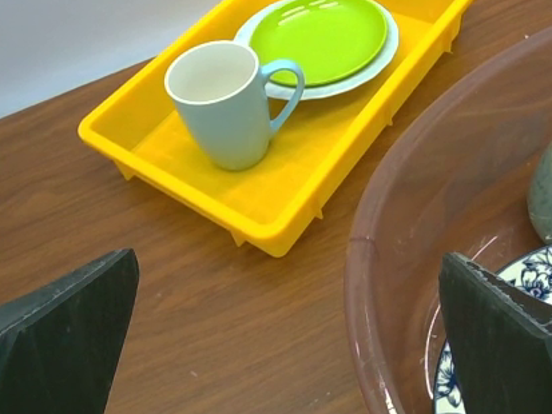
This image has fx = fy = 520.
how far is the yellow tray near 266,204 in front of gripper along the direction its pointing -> 223 mm.
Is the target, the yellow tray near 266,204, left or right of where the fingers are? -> Left.
